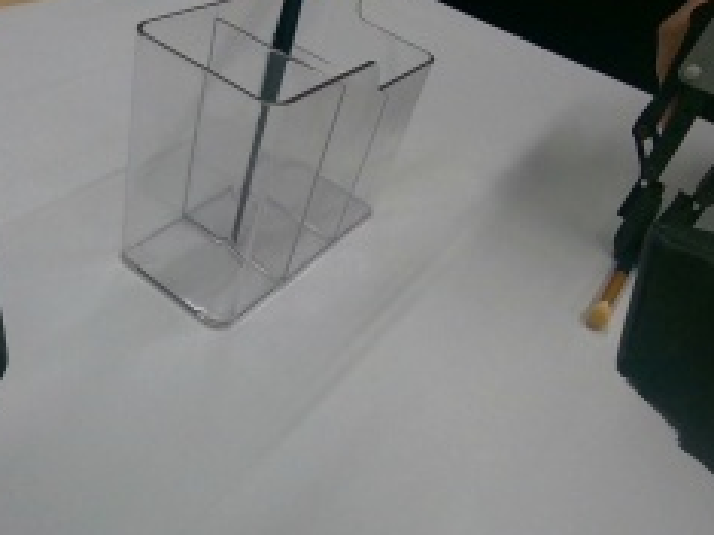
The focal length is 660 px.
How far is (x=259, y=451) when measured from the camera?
0.225 meters

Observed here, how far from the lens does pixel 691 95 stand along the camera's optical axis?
0.343 meters

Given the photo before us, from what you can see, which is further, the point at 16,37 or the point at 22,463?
the point at 16,37

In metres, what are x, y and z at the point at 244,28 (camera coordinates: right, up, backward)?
(-0.045, 0.096, -0.262)

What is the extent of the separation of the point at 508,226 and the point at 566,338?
0.082 m

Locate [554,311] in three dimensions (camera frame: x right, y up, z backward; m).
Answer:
(0.093, -0.021, -0.333)

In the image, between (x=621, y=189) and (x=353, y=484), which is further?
(x=621, y=189)

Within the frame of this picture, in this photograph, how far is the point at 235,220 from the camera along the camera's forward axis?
22.7cm

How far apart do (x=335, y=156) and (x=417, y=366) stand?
0.304 ft

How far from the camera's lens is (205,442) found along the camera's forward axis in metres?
0.221

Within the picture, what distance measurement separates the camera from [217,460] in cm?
21.7

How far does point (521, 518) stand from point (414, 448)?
0.042 m

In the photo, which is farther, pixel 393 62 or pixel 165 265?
pixel 393 62

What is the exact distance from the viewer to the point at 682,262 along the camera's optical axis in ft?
0.266

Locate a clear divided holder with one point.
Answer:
[274,168]

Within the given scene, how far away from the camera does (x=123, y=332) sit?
24.4 centimetres

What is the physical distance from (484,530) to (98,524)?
127 mm

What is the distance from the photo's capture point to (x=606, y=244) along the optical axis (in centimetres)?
39.3
